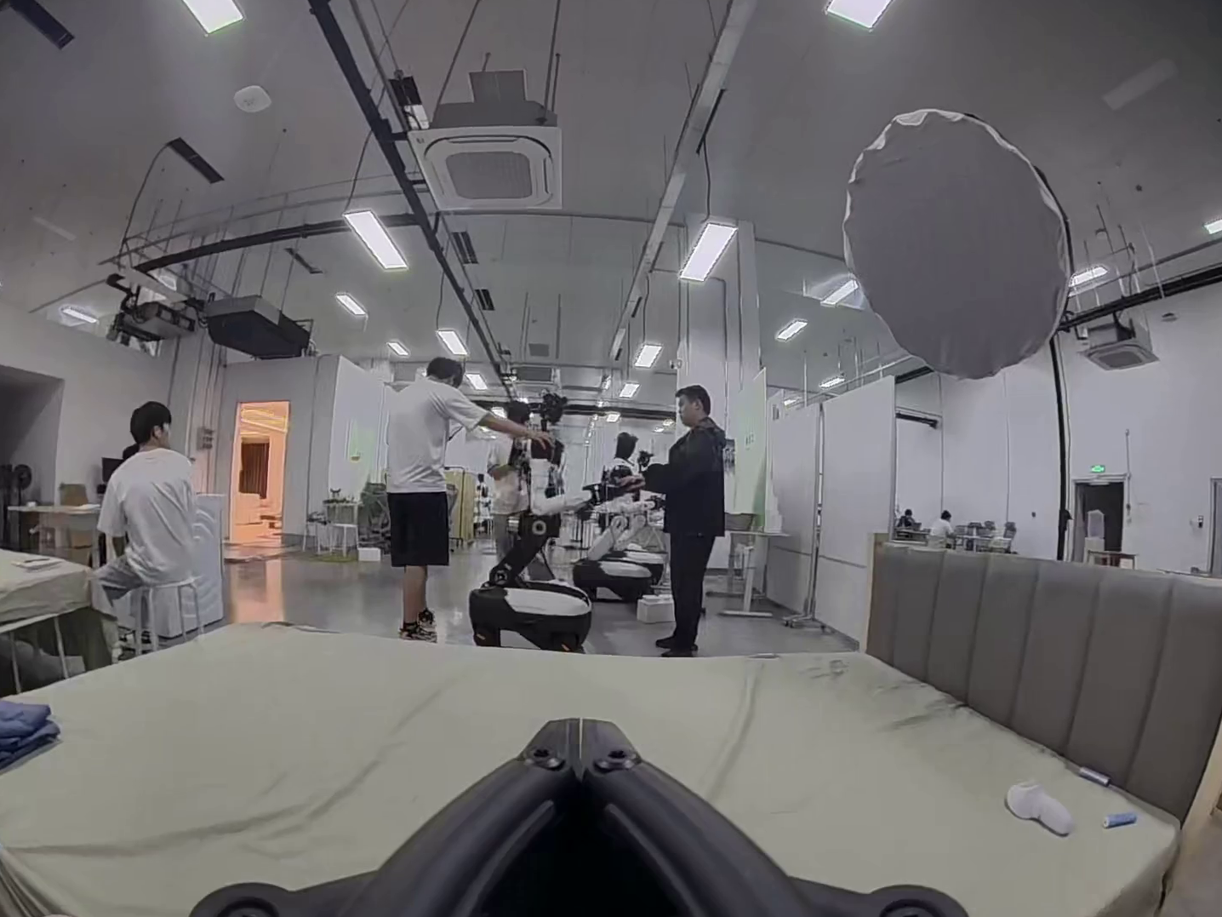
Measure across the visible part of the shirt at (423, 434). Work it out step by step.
Real size ≈ 68.7 cm
Edge pixels: (392, 492), (450, 386)
Apparent size = √((450 − 392)² + (492 − 386)²) = 121 px
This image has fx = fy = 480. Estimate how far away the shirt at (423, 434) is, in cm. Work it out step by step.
Depth = focal length × real size ÷ apparent size = 480 × 68.7 ÷ 121 = 272.5 cm
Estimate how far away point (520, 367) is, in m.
8.99
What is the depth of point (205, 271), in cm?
554.4
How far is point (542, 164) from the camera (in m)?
2.83
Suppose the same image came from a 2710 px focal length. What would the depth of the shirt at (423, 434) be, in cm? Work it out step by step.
Depth = focal length × real size ÷ apparent size = 2710 × 68.7 ÷ 121 = 1538.7 cm
